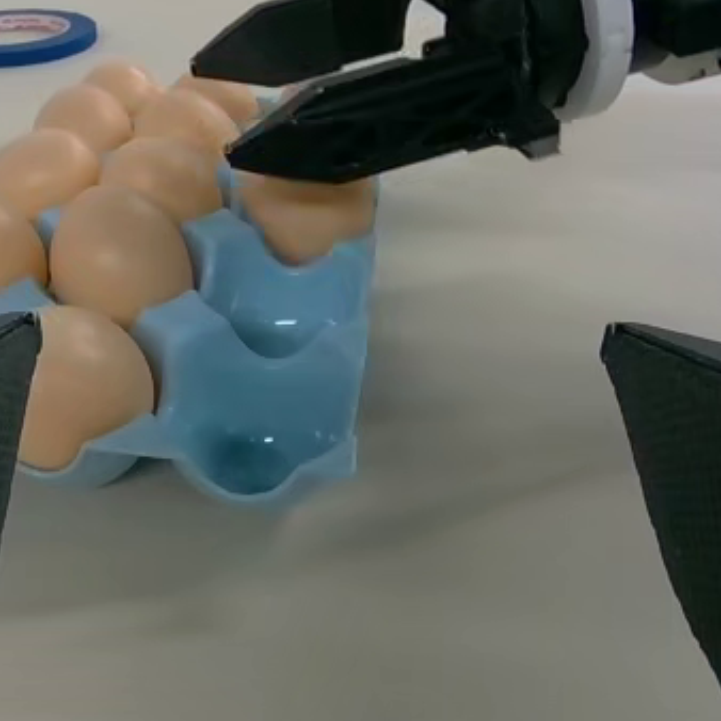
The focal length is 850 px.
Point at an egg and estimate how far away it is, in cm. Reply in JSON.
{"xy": [120, 252], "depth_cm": 21.7}
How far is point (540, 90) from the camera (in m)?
0.23
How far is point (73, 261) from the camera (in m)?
0.22
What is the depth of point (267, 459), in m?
0.19
